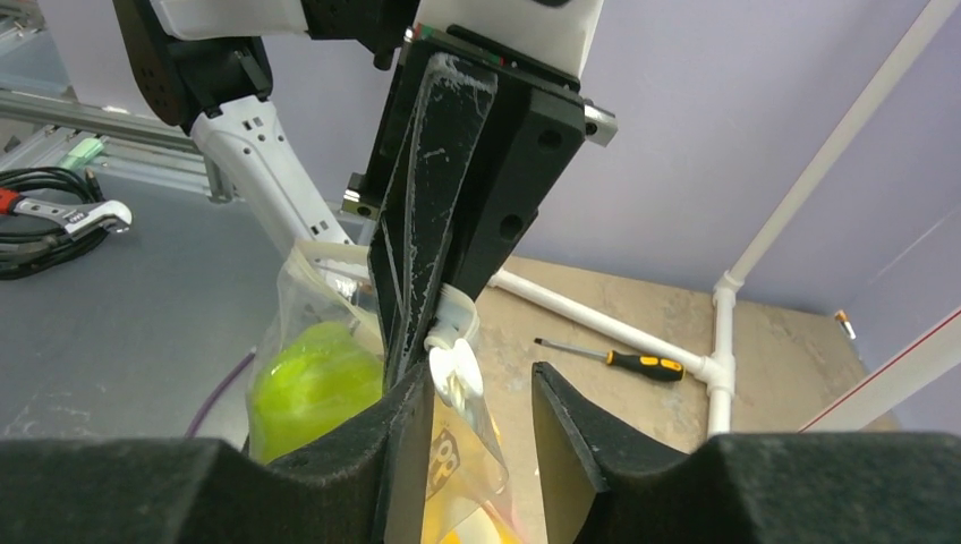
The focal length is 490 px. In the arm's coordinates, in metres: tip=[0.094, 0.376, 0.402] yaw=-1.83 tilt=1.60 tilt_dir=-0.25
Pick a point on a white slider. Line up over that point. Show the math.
White slider: pixel (455, 363)
Spot straight below the gripper: below the picture
Offset right in the picture ≈ -0.010 m
Offset up in the picture ≈ -0.010 m, ignoring height (the point only appears above the landing spot because of the viewpoint)
Picture right, in the arm's axes = (cos(yaw), sin(yaw)) = (cos(-1.83), sin(-1.83)) = (-0.256, -0.967)
Picture up, in the arm's axes = (-sin(yaw), cos(yaw)) = (0.967, -0.256)
Move = offset right × picture right + offset up × picture up = -0.010 × (-0.256, -0.967) + (-0.010) × (0.967, -0.256) = (-0.007, 0.012) m
Target = tip + move = (0.094, 0.376) + (-0.007, 0.012) = (0.087, 0.388) m
Distance to move = √((-0.007)² + 0.012²) = 0.014 m
Lined up before moving (within 0.02 m)? 0.014 < 0.02, so yes
